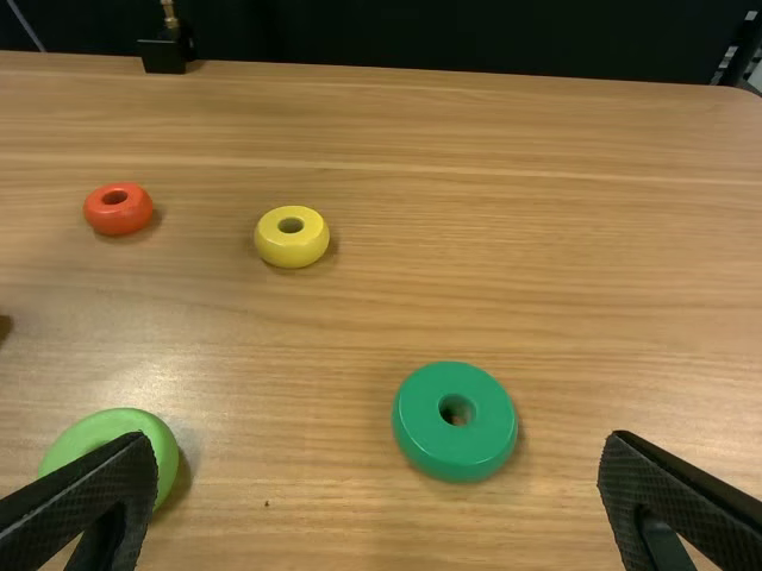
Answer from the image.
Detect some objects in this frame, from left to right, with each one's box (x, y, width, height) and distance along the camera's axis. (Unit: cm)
- light green ring: [38, 408, 141, 104], 19.6 cm
- red ring: [83, 182, 71, 54], 30.8 cm
- yellow ring: [254, 206, 76, 62], 29.2 cm
- dark green ring: [392, 362, 126, 120], 21.8 cm

